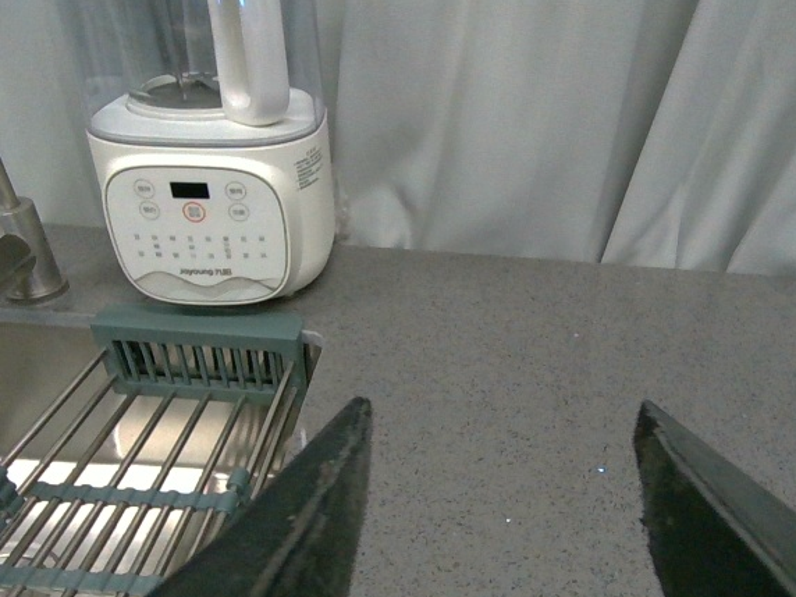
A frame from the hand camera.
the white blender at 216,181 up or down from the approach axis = down
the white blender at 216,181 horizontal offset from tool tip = left: 197 mm
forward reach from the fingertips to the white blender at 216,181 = 367 mm
